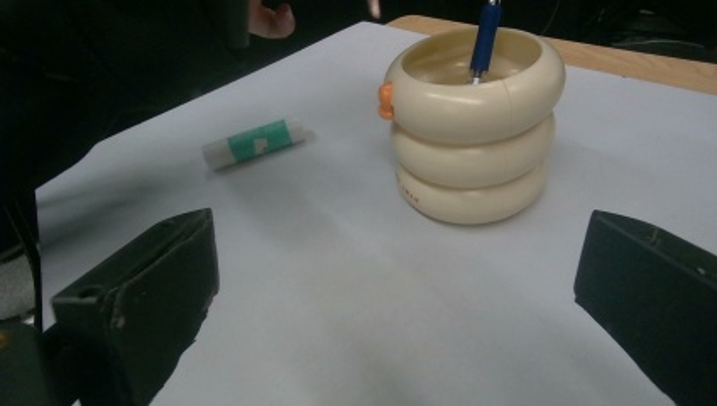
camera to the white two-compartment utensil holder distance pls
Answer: White two-compartment utensil holder not visible
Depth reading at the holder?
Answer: Approximately 19 centimeters
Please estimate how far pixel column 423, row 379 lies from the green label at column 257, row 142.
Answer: Approximately 25 centimeters
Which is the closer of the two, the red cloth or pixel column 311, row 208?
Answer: No red cloth in this image
